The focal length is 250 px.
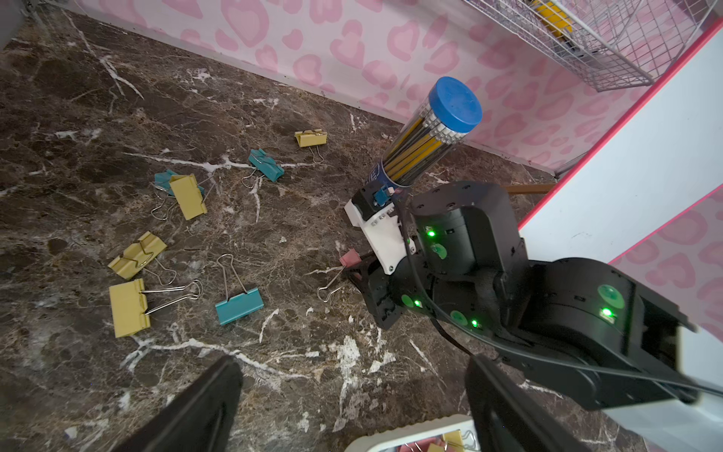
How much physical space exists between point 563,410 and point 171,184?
2.306ft

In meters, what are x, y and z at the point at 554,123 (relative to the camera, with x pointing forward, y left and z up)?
(0.617, -0.494, 0.233)

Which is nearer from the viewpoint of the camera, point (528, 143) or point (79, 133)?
point (79, 133)

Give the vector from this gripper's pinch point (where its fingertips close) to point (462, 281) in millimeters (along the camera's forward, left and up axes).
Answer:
(79, -76, 14)

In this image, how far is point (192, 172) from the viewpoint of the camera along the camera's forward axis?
355 millimetres

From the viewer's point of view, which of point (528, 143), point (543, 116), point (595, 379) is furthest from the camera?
point (528, 143)

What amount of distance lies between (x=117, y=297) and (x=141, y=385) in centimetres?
8.8

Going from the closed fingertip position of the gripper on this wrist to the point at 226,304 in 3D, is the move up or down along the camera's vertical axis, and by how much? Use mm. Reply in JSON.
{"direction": "down", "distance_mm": 39}

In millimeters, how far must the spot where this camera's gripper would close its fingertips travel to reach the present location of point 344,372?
275

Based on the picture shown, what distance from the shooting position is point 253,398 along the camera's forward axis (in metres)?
0.29

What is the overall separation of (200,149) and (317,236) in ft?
0.68

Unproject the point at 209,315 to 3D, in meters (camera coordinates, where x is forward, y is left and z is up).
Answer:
(0.303, 0.171, -0.101)

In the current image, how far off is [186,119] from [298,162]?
172mm

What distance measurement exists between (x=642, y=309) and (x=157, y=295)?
0.42m

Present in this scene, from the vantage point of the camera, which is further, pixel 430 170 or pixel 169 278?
pixel 430 170

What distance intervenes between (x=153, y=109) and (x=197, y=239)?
0.20 meters

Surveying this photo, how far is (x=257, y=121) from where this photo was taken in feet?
1.40

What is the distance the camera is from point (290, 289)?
34.8 cm

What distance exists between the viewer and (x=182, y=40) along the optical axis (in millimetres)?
417

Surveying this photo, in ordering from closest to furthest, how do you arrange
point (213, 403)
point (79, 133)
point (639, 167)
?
1. point (213, 403)
2. point (639, 167)
3. point (79, 133)

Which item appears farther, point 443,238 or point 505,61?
point 505,61

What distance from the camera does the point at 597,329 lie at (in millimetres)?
140

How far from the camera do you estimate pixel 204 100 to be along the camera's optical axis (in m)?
0.40

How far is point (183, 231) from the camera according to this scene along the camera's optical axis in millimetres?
324

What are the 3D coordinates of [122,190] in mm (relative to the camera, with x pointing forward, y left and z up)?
(315, 287, 40)

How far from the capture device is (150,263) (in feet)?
0.98

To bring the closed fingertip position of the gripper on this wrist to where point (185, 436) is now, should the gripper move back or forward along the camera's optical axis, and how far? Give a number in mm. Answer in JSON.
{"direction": "back", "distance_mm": 34}
